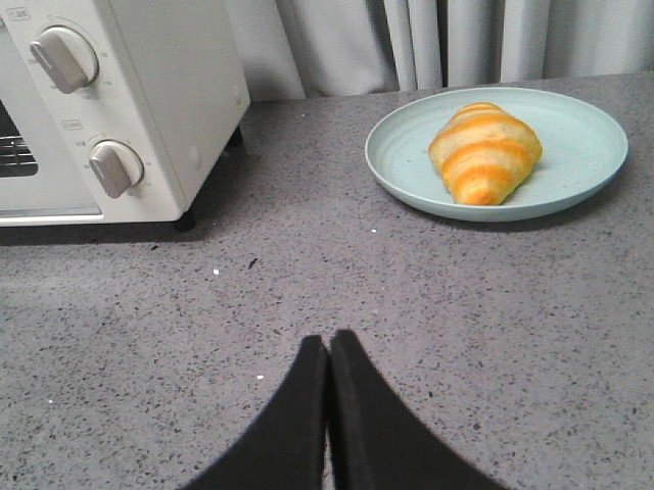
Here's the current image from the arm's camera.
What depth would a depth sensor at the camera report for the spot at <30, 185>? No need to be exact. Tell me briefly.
39 cm or so.

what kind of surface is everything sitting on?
a grey speckled countertop

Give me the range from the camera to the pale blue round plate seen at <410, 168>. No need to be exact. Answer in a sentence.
The pale blue round plate seen at <410, 168> sits about 44 cm away.

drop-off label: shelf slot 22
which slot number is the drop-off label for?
slot 22

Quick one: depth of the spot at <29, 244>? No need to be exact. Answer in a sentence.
It's about 43 cm away.

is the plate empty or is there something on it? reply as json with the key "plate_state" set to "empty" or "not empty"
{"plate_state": "not empty"}

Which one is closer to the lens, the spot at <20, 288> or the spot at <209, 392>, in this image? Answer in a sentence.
It looks like the spot at <209, 392> is nearer.

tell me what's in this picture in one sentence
a croissant-shaped item sits on a pale blue-green plate on a speckled grey surface, with a white appliance with two knobs at the left and a dark gripper tip at the bottom.

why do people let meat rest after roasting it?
resting lets the juices settle so less runs out when you cut it.

